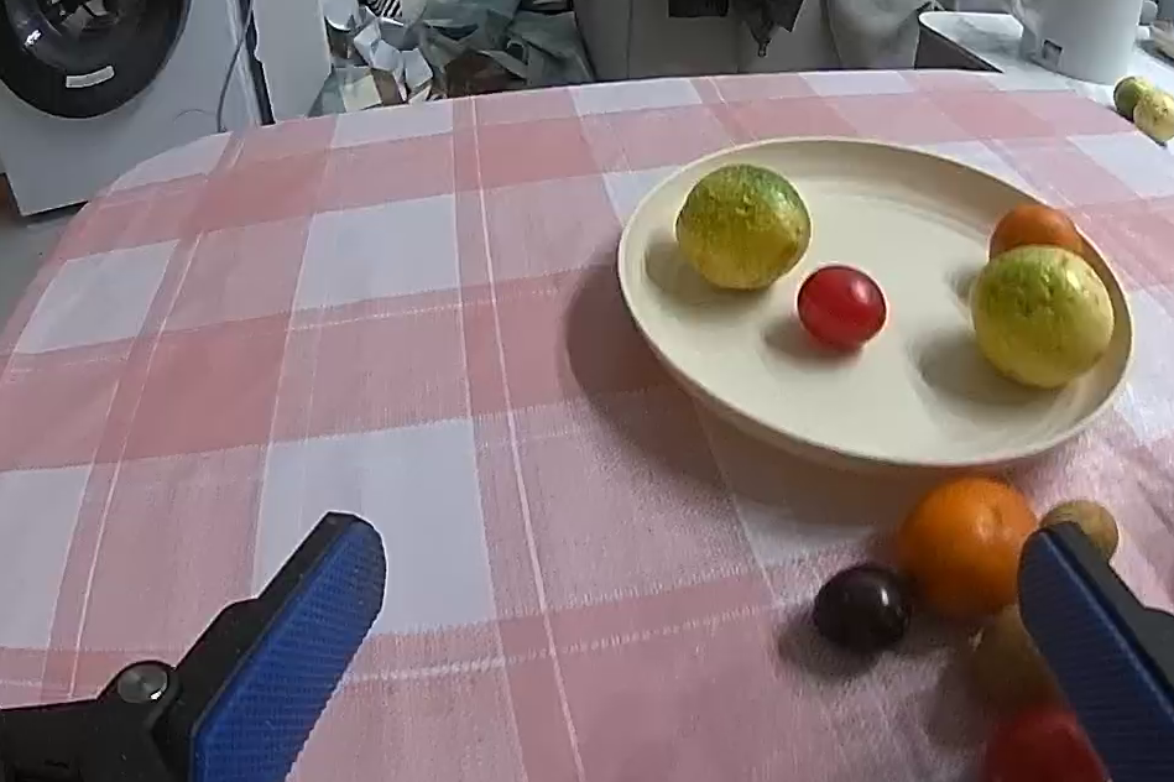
Would getting the small red tomato at pixel 841,306 to the dark plum involve moving it closer to the camera or farther from the camera? -> closer
If the dark plum were slid to the small red tomato at pixel 841,306, which way would it move in the image, down or up? -> up
Which side of the image should the small red tomato at pixel 841,306 move toward to become horizontally centred? -> left
